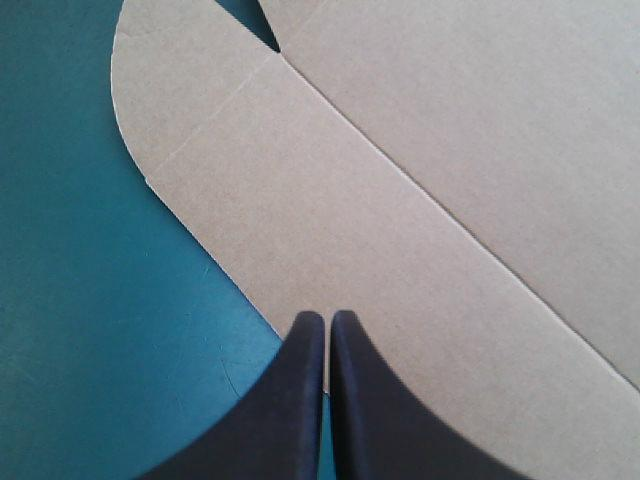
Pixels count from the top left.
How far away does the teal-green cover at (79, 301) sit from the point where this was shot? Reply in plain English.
The camera sees the teal-green cover at (79, 301) at a depth of 23.9 cm.
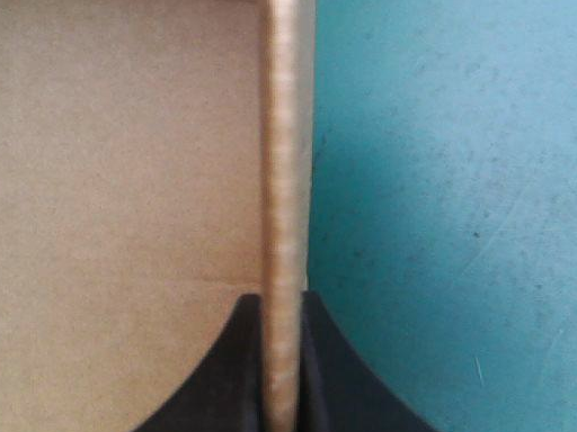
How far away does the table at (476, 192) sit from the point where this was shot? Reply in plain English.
The camera sees the table at (476, 192) at a depth of 24.5 cm.
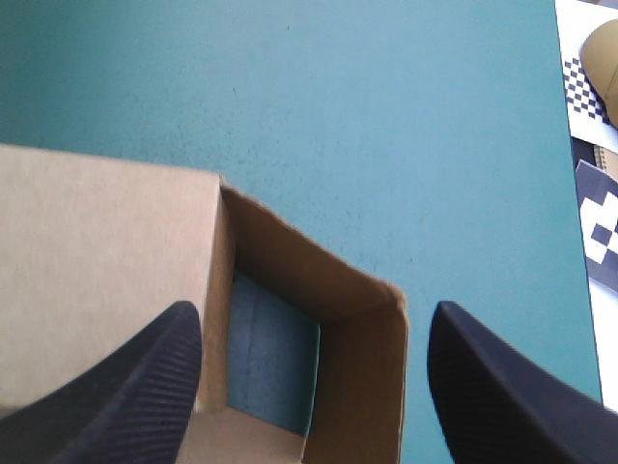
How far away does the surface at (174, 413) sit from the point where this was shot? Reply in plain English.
The camera sees the surface at (174, 413) at a depth of 10.1 cm.
